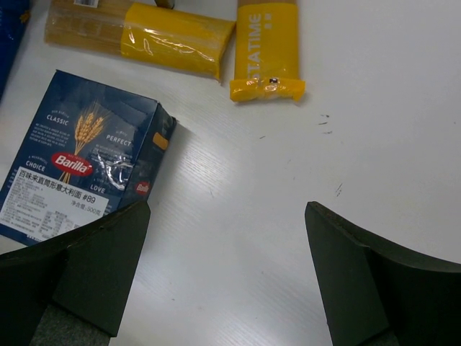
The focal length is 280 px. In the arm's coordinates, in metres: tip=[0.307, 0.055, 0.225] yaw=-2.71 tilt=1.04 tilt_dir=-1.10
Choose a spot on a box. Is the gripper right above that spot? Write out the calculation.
Box: pixel (88, 158)
Spot straight below the gripper: (245, 214)
Error right in the picture ≈ -0.169 m
Error up in the picture ≈ 0.059 m
Picture right, in the arm's axes = (cos(yaw), sin(yaw)) = (cos(-2.71), sin(-2.71)) = (-0.908, -0.418)
Picture up, in the arm's axes = (-sin(yaw), cos(yaw)) = (0.418, -0.908)
Move = error right × picture right + error up × picture up = -0.169 × (-0.908, -0.418) + 0.059 × (0.418, -0.908) = (0.178, 0.017) m
Goal = tip + move = (0.307, 0.055) + (0.178, 0.017) = (0.485, 0.072) m
Distance to move = √(0.178² + 0.017²) = 0.179 m
Lined up (within 0.02 m)? 0.179 ≥ 0.02, so no
